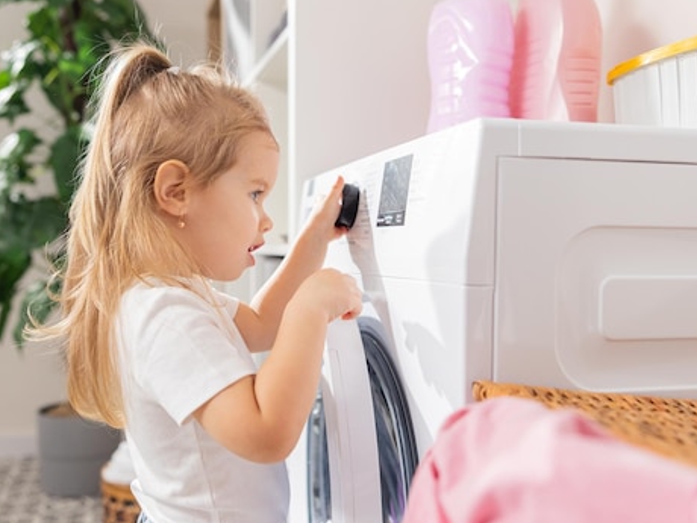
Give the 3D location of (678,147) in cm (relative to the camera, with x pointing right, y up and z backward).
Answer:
(29, 10, -71)

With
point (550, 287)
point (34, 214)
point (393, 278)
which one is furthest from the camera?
point (34, 214)

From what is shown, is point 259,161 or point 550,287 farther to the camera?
point 259,161

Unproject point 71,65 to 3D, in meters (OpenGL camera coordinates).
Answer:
(-0.72, 0.51, -2.10)

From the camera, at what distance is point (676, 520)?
35 cm

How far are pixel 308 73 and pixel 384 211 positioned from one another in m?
0.50

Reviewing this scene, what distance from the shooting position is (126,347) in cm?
82

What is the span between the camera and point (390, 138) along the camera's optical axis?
1329 millimetres

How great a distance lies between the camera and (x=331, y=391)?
2.85ft

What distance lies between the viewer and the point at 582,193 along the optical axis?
688 mm

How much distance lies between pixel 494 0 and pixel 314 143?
1.16 ft

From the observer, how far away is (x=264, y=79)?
1840mm

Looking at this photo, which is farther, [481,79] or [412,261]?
[481,79]

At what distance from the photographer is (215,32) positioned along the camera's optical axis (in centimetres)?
272

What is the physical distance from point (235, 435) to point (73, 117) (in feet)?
5.92

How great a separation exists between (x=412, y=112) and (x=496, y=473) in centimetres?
101

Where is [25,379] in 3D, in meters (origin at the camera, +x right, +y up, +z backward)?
(-1.11, -0.40, -2.72)

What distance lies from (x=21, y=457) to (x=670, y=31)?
241cm

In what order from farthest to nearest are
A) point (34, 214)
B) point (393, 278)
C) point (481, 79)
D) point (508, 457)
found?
point (34, 214), point (481, 79), point (393, 278), point (508, 457)

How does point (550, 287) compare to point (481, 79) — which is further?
point (481, 79)

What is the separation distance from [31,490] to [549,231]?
83.5 inches

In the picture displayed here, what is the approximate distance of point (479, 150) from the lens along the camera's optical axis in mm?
661

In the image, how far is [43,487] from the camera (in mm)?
2355
